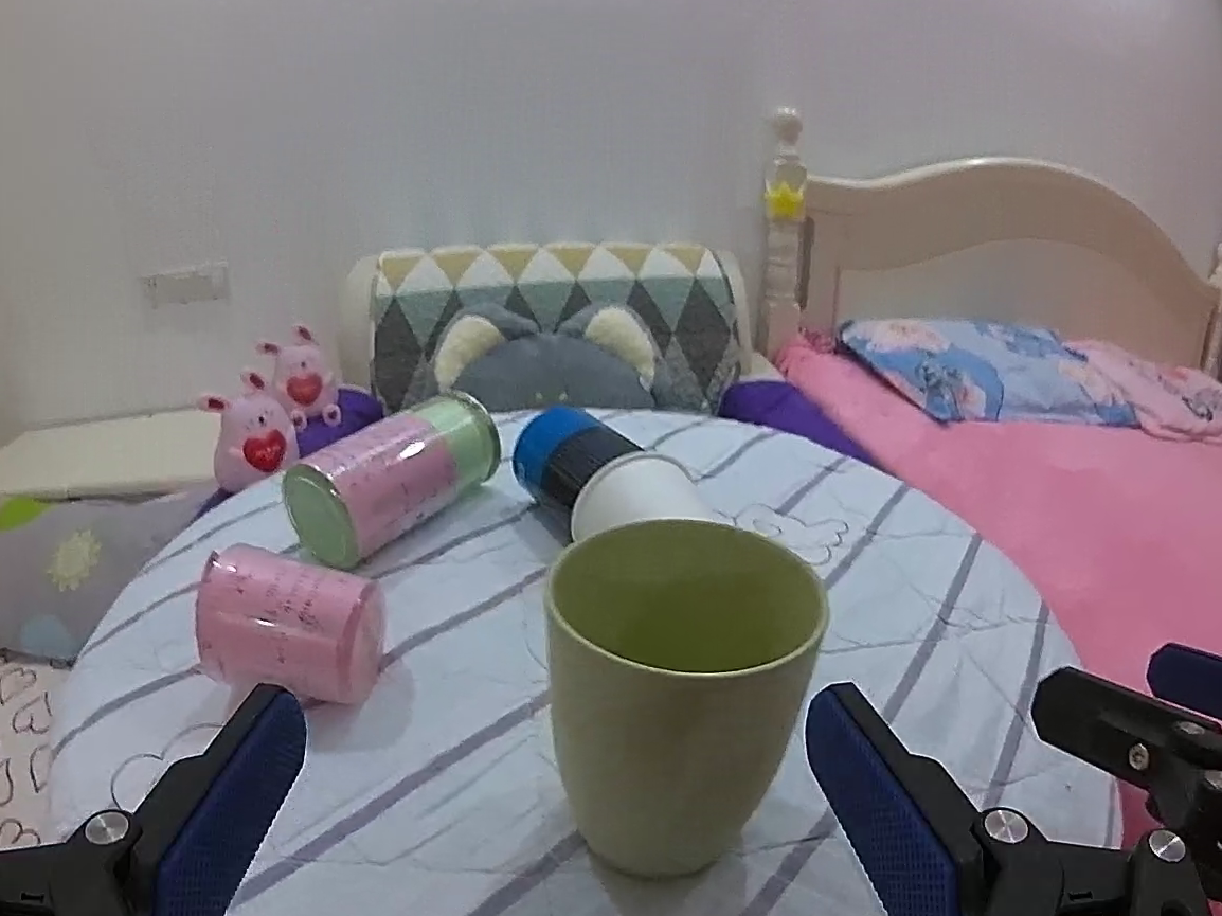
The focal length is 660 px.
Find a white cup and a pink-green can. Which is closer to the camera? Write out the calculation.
White cup: at (635, 500), depth ~ 31.8 cm
Pink-green can: at (387, 489), depth ~ 35.5 cm
Comparison: 31.8 < 35.5
Closer to the camera: white cup
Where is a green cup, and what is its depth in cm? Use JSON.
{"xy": [678, 696], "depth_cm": 14.4}
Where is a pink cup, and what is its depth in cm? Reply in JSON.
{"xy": [291, 622], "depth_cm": 24.1}
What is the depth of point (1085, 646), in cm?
47.0
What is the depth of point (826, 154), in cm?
113.5
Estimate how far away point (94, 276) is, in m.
1.216
